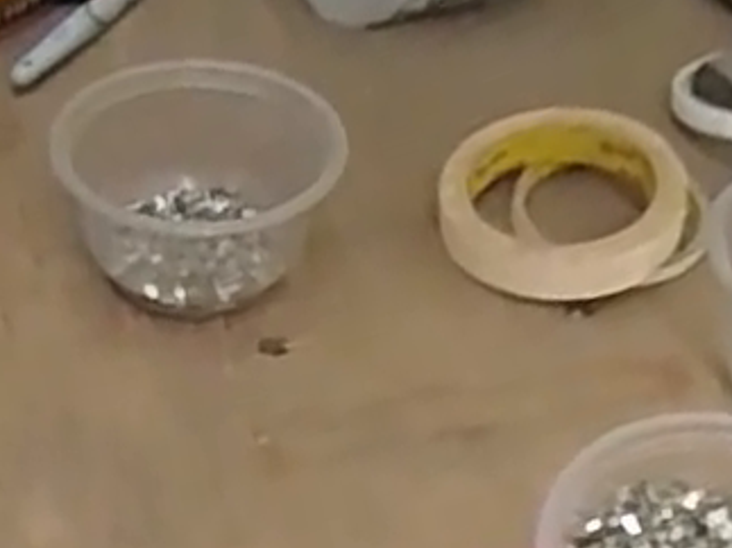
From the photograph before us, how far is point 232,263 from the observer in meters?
0.602

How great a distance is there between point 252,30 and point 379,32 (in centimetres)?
6.5

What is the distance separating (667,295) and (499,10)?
0.714 feet

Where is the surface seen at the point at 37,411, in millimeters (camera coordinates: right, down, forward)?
(-123, 51, 540)

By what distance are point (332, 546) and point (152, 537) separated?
0.213 ft

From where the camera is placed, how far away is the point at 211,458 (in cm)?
53.4

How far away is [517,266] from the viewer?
2.020 ft

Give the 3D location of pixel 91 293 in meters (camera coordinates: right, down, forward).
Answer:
(-0.113, 0.007, 0.597)

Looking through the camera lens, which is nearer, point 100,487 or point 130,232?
point 100,487

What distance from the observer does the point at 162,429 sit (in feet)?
1.772

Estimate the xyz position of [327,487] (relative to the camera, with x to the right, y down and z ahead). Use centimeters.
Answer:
(-1.4, 7.9, 54.1)

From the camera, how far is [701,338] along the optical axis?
59.3cm

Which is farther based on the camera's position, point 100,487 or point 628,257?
point 628,257

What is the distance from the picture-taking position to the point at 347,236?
62.1 cm

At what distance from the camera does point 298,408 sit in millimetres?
557

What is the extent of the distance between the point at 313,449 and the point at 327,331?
58 mm

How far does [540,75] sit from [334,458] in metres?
0.246

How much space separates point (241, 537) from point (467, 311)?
0.145 metres

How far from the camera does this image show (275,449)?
545mm

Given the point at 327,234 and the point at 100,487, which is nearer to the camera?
the point at 100,487

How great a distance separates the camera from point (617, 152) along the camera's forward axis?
0.656m
